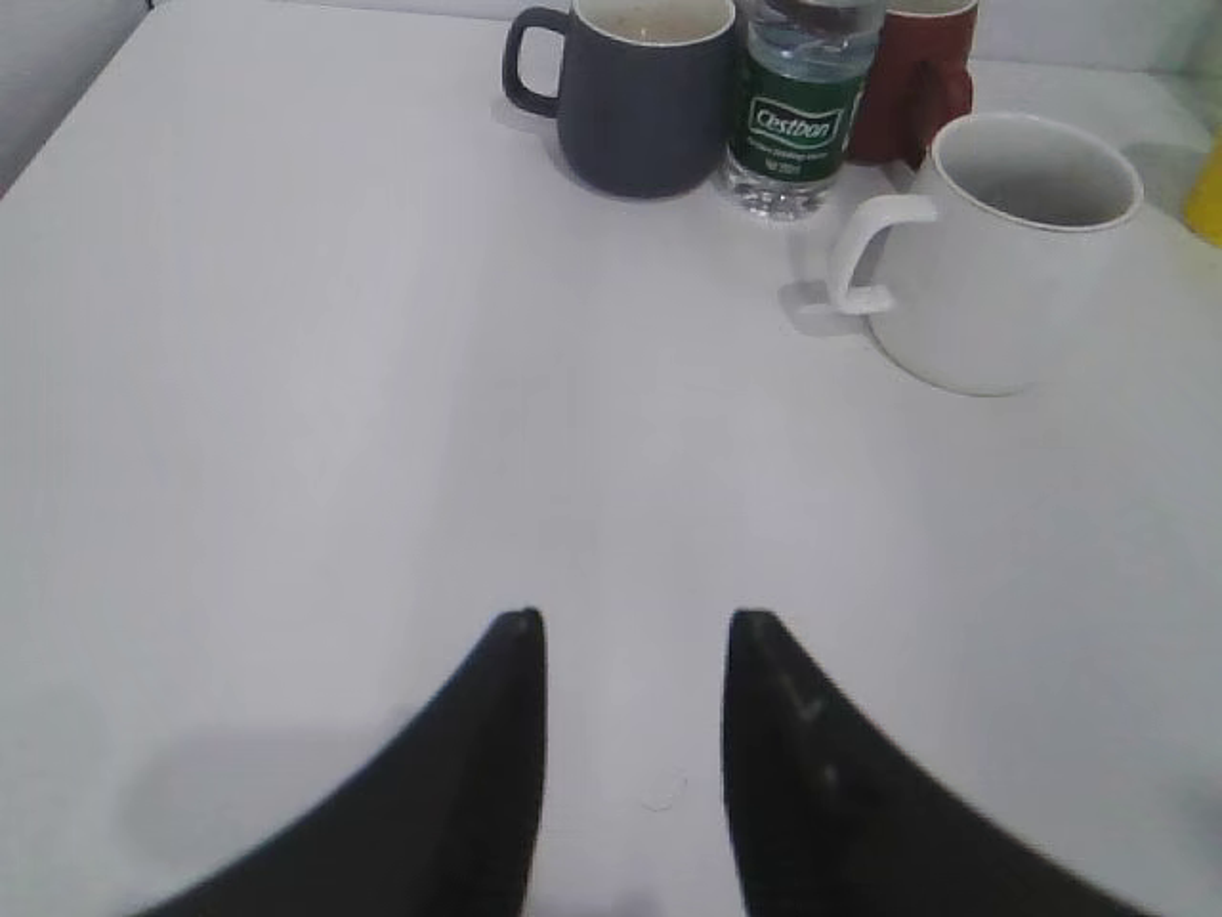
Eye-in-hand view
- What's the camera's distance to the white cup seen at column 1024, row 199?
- Estimated at 41.5 centimetres.
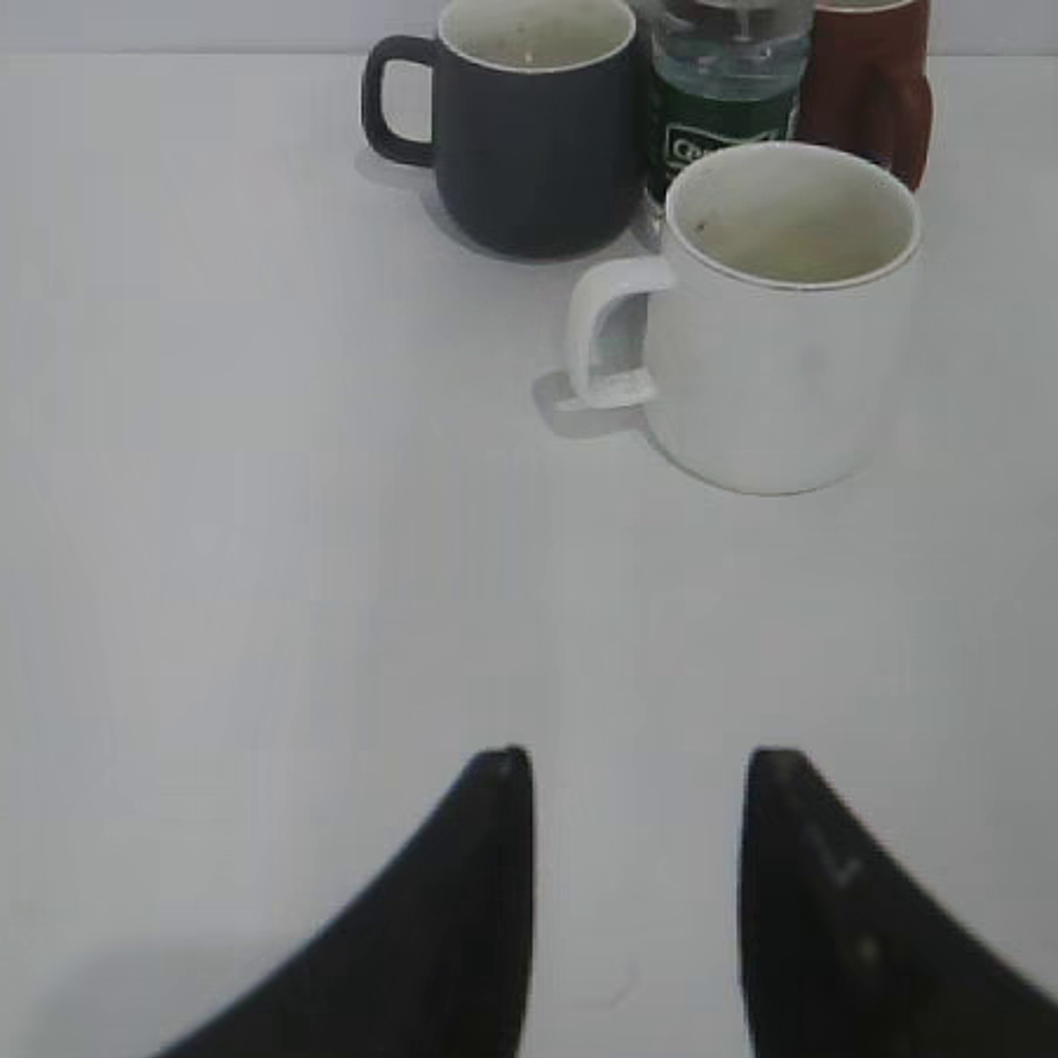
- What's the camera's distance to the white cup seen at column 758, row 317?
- Estimated at 34.8 centimetres.
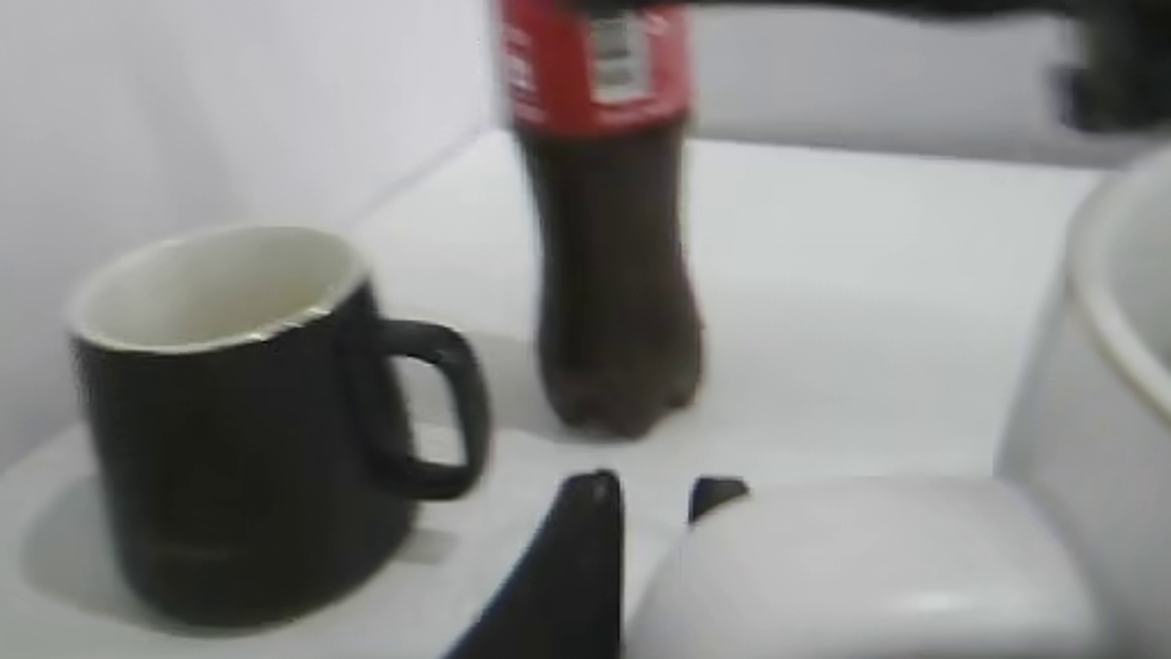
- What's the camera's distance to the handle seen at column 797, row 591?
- Estimated at 6.9 centimetres.
